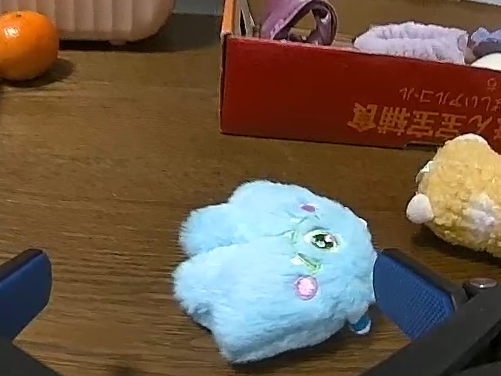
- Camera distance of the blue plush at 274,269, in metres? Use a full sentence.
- The distance between the lens and the blue plush at 274,269 is 0.189 m.
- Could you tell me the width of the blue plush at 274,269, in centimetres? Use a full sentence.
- The width of the blue plush at 274,269 is 8.6 cm.
